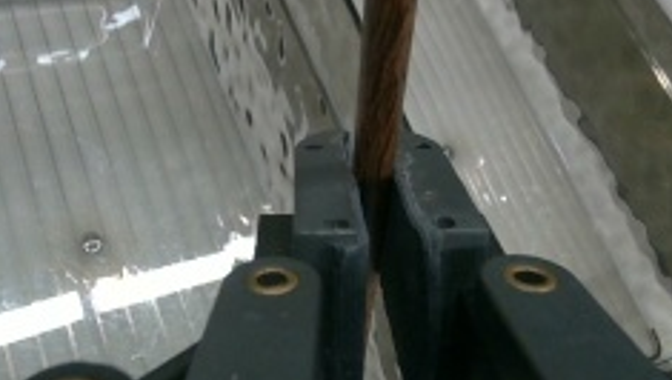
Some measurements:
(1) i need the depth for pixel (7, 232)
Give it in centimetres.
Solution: Approximately 22.3 cm
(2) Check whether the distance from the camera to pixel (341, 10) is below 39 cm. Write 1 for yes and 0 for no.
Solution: 1
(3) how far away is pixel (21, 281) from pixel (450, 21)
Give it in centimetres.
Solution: Approximately 26.5 cm
